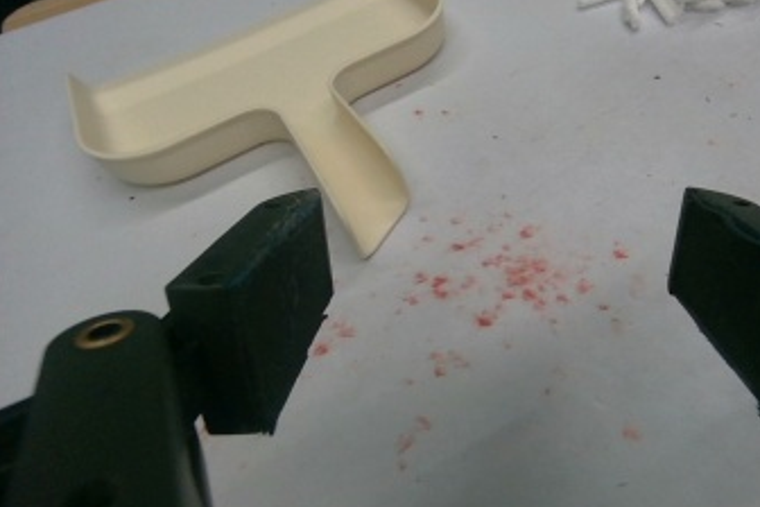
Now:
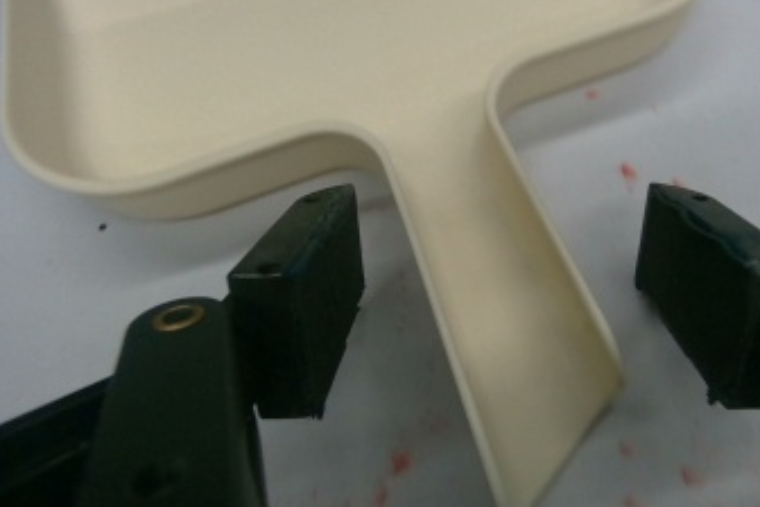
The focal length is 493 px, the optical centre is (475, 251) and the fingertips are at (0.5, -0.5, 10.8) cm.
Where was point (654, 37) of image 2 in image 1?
[427, 47]
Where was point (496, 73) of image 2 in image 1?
[338, 74]
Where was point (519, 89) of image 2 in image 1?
[357, 86]
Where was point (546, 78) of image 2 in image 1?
[369, 77]
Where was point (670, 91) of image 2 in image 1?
[440, 75]
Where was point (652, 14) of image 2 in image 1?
[418, 31]
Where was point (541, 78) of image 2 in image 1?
[366, 77]
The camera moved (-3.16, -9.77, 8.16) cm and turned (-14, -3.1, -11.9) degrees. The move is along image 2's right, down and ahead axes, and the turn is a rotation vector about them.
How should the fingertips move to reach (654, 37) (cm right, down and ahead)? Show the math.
Same point in image 1: (427, 47)
Lens distortion: small
Without the rotation = (427, 47) rotated by (14, 3.1, 11.9) degrees = (512, -116)
Parallax in y = -116 − 37 = -153 px
Pixels from centre = -116 − 251 = -367 px
Depth = (focal length × move down − pixels from centre × move ahead) ÷ parallax = (493 × (-9.77) − (-367) × 8.16) ÷ (-153) = (-4816.61 − (-2994.72)) ÷ (-153) = -1821.89 ÷ (-153) = 11.9 cm
Right of the camera = (x − centre x) × depth ÷ focal length = (654 − 475) × 11.9 ÷ 493 = 4.3 cm
Down from the camera = (y − centre y) × depth ÷ focal length = (37 − 251) × 11.9 ÷ 493 = -5.2 cm
From the fingertips = (right, down, depth) − fingertips = (4.3, -5.2, 11.9) − (0.5, -0.5, 10.8) = (3.8, -4.7, 1.1) cm
Would the fingertips close on that exact spot? no
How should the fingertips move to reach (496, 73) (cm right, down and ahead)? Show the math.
Same point in image 1: (338, 74)
Lens distortion: small
Without the rotation = (338, 74) rotated by (14, 3.1, 11.9) degrees = (407, -101)
Parallax in y = -101 − 73 = -174 px
Pixels from centre = -101 − 251 = -352 px
Depth = (focal length × move down − pixels from centre × move ahead) ÷ parallax = (493 × (-9.77) − (-352) × 8.16) ÷ (-174) = (-4816.61 − (-2872.32)) ÷ (-174) = -1944.29 ÷ (-174) = 11.2 cm
Right of the camera = (x − centre x) × depth ÷ focal length = (496 − 475) × 11.2 ÷ 493 = 0.5 cm
Down from the camera = (y − centre y) × depth ÷ focal length = (73 − 251) × 11.2 ÷ 493 = -4.0 cm
From the fingertips = (right, down, depth) − fingertips = (0.5, -4.0, 11.2) − (0.5, -0.5, 10.8) = (0.0, -3.5, 0.4) cm
Would the fingertips close on that exact spot? no
